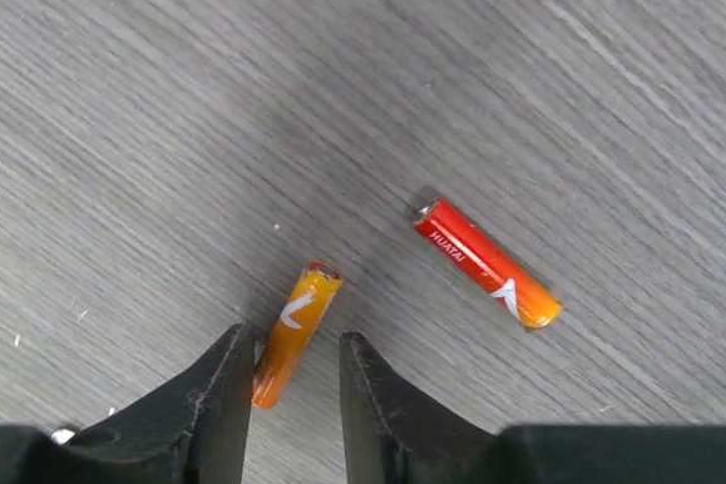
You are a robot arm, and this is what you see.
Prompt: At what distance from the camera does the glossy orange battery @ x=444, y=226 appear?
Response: ~0.130 meters.

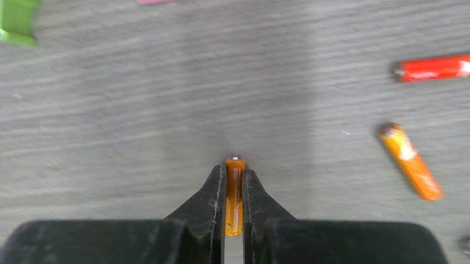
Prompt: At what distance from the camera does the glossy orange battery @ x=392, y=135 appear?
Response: ~0.136 meters.

